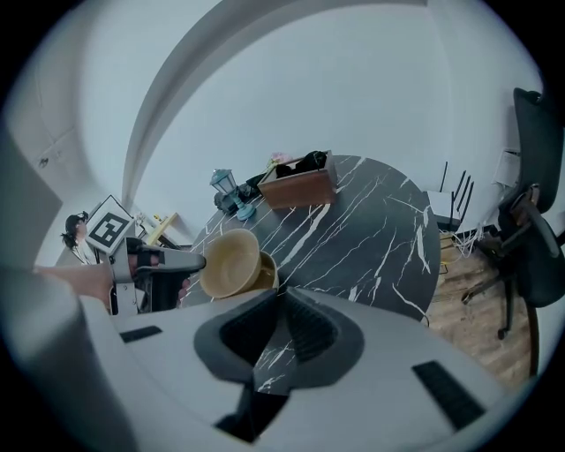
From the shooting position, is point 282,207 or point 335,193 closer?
point 335,193

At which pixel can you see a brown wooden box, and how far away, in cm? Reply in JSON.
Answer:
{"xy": [299, 187], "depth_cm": 32.5}

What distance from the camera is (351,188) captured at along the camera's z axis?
334 mm

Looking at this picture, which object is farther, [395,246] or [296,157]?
[296,157]

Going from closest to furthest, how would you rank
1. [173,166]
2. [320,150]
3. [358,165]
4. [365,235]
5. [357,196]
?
[365,235] < [357,196] < [358,165] < [320,150] < [173,166]

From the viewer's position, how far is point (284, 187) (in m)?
0.34

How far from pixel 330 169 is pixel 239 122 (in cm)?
55.5

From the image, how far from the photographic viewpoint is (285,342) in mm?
164

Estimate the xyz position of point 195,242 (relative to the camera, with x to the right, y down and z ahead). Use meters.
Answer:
(-0.382, 0.080, 0.522)

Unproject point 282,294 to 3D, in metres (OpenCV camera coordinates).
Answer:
(-0.001, 0.126, 0.222)

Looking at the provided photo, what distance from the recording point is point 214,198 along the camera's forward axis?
1.916 feet

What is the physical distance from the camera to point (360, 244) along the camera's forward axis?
8.69 inches

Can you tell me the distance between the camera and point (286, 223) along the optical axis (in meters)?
0.35

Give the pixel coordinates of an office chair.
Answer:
(530, 229)

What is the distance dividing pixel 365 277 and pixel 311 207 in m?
0.22

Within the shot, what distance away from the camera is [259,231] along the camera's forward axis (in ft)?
1.24

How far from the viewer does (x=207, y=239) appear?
487 mm

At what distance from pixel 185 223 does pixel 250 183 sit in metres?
1.46

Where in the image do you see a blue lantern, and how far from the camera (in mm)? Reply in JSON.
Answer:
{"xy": [228, 189], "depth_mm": 393}

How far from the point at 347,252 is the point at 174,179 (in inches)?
54.05
